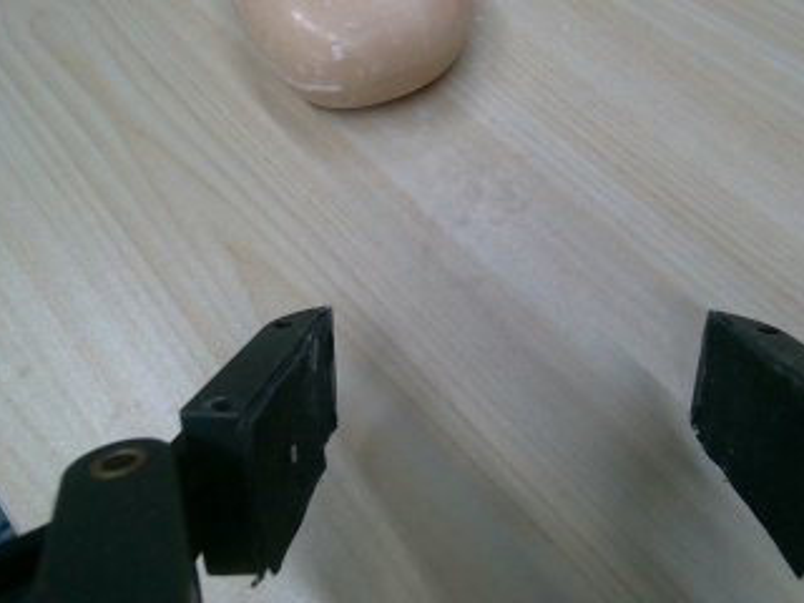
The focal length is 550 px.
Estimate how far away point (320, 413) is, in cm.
8.5
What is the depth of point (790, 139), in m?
0.134
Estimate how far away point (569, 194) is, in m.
0.131
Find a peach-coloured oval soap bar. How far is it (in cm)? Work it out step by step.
Position in the image: (358, 51)
Edge pixels: (262, 54), (456, 54)
Size in pixels = 456 - 262 = 194 px
Physical size ~ 4.7 cm
Depth = focal length * physical size / size in pixels = 550 * 4.7 / 194 = 13.3 cm
